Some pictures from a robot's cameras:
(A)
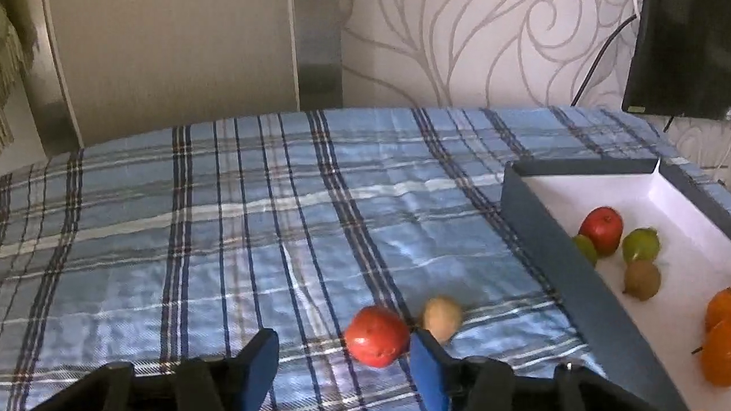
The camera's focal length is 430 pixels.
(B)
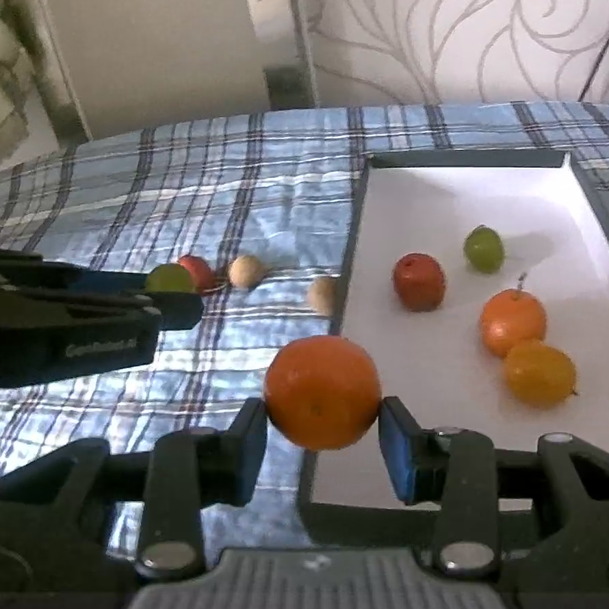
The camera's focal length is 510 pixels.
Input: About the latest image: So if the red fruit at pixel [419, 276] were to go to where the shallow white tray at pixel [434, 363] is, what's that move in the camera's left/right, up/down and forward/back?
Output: right by 0.6 centimetres; down by 4.9 centimetres; back by 1.7 centimetres
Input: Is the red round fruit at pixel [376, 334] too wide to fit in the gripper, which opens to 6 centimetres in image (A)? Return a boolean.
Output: false
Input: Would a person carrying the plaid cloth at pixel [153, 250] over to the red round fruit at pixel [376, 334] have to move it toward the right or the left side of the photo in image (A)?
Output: right
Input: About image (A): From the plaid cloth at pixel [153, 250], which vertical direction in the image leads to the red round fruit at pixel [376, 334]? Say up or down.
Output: down
